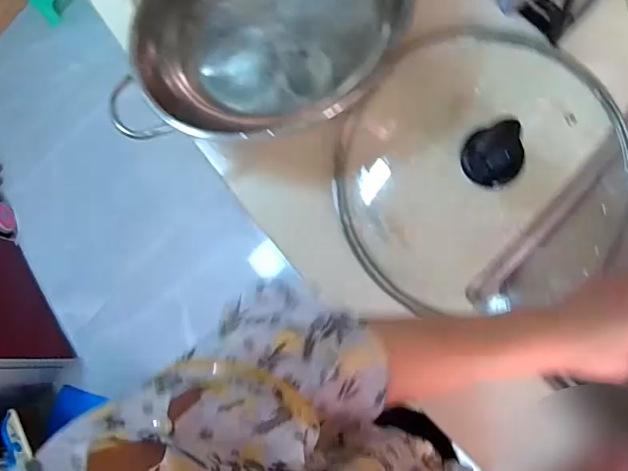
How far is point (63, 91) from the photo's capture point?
188.6cm

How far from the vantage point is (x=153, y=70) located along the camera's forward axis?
1.697 ft

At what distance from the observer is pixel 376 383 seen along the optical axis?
11.63 inches

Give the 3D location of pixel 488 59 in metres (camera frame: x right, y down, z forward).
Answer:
(0.184, -0.182, 0.468)

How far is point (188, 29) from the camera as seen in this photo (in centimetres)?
52.4

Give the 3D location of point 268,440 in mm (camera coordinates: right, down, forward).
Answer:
(-23, 103, 228)

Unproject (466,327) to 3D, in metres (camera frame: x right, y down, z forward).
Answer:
(0.104, 0.066, 0.323)

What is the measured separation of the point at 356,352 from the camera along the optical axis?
0.30 metres

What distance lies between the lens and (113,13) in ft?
2.06

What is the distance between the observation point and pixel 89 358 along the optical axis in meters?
1.50

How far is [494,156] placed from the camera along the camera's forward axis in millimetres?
392

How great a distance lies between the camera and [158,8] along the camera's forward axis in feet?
1.68
